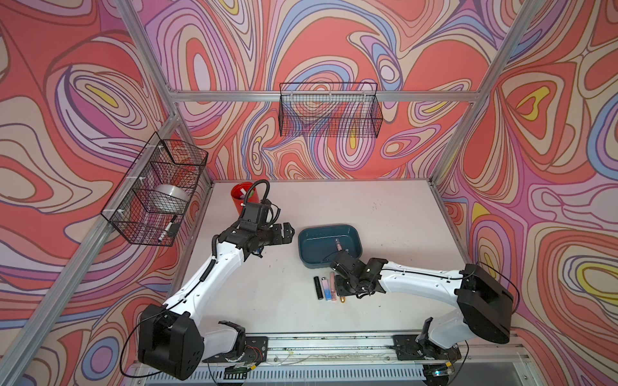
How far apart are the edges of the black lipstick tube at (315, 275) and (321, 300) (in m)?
0.09
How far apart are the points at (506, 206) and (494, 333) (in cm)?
54.6
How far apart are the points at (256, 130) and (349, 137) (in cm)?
42.0
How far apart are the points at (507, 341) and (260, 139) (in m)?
1.04
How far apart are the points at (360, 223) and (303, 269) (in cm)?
33.1
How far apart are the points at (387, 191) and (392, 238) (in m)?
0.29
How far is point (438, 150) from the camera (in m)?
1.14
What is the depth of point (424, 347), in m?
0.66
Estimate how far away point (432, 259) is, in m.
0.95
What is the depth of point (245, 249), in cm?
56.3
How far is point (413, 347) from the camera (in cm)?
74.7
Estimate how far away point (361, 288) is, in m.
0.62
